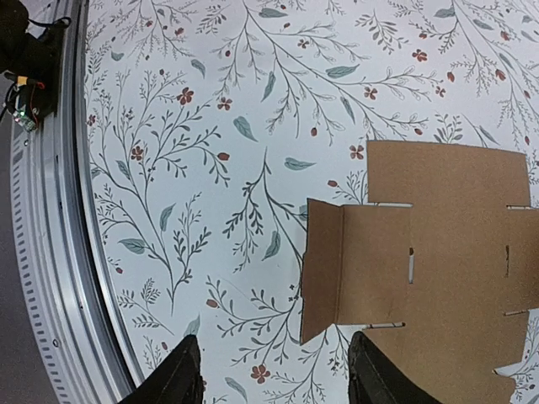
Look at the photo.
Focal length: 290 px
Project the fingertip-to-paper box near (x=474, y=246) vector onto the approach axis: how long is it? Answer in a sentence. Along where the gripper points, the separation between its tips and the paper box near (x=474, y=246) is 11.4 centimeters.
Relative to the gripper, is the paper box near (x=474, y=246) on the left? no
